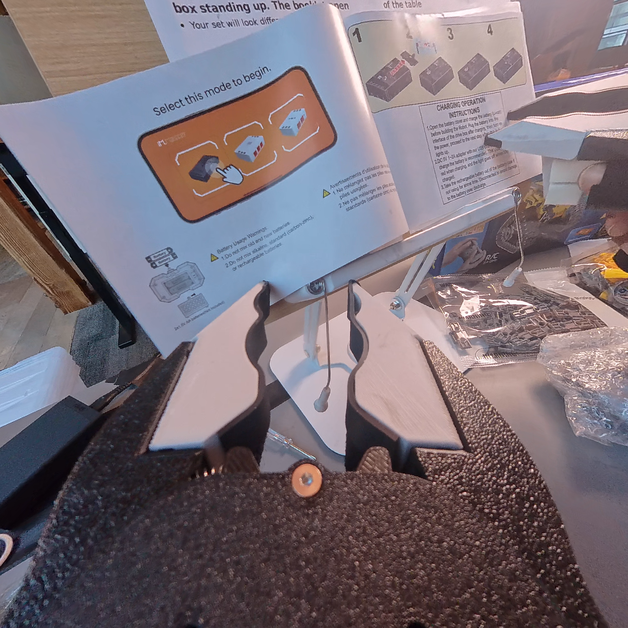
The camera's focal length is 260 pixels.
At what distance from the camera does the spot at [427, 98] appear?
17.8 cm
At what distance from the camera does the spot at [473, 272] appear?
42.5 cm
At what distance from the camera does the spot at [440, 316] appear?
35.1 cm
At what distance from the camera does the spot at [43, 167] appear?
10.9 cm
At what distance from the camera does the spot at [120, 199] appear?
12.0 cm
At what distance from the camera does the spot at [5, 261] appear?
330.3 cm
